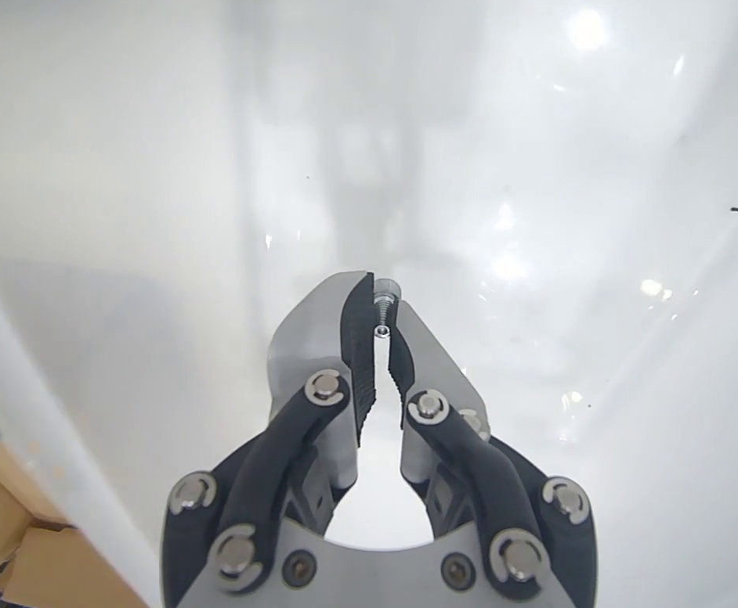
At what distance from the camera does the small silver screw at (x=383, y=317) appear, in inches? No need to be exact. About 5 inches from the camera.
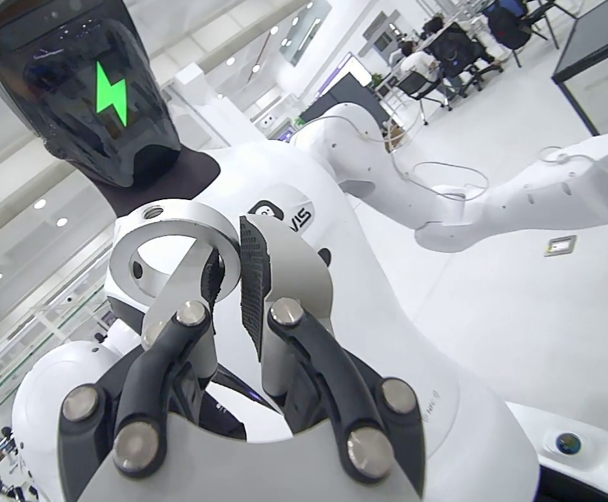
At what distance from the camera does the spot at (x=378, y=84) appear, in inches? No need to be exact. About 174 inches from the camera.
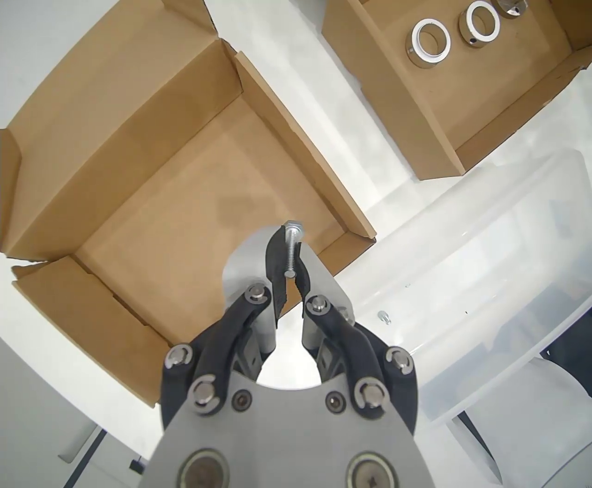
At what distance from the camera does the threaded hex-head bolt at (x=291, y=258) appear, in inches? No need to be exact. About 5 inches from the camera.
